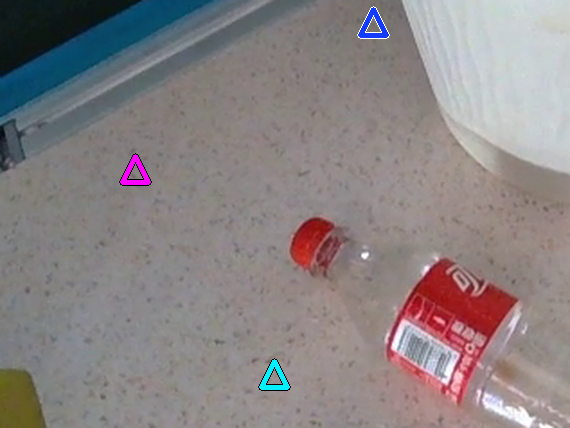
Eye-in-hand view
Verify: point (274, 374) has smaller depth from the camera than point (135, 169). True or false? true
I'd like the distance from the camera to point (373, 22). 19.8 in
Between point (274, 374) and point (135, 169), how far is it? 7.2 in
